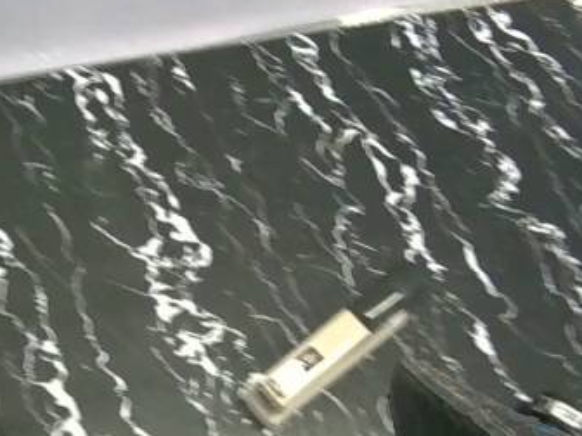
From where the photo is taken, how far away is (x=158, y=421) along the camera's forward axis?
1.416 feet

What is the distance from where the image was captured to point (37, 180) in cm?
51.0

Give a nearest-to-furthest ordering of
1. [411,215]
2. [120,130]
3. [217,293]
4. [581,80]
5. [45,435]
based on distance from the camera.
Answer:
[45,435] < [217,293] < [120,130] < [411,215] < [581,80]

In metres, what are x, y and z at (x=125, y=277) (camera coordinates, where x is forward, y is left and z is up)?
(0.485, 0.121, -0.043)

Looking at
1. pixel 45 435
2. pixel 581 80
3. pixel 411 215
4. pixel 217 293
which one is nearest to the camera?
pixel 45 435

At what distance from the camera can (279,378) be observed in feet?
1.439

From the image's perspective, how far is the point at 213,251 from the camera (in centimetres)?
52.2

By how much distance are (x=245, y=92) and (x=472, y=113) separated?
9.06 inches

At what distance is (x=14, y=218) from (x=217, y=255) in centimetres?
15.5

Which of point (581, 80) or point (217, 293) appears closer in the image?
point (217, 293)

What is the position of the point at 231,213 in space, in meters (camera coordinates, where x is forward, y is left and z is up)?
(0.547, 0.049, 0.003)

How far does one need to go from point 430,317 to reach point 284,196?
15.2 cm

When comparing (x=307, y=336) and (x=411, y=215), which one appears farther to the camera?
(x=411, y=215)

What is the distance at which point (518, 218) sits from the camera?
63.9cm

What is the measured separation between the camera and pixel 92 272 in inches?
18.86

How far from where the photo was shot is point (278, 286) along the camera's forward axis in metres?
0.521

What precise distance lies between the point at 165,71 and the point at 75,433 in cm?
33.9

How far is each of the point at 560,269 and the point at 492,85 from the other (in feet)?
0.709

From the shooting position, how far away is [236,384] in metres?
0.464

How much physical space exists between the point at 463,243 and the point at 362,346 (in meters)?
0.154

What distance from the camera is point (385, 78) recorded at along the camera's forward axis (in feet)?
2.281

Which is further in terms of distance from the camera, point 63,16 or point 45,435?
point 63,16

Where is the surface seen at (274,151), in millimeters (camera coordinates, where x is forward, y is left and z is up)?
(600, 16, 57)
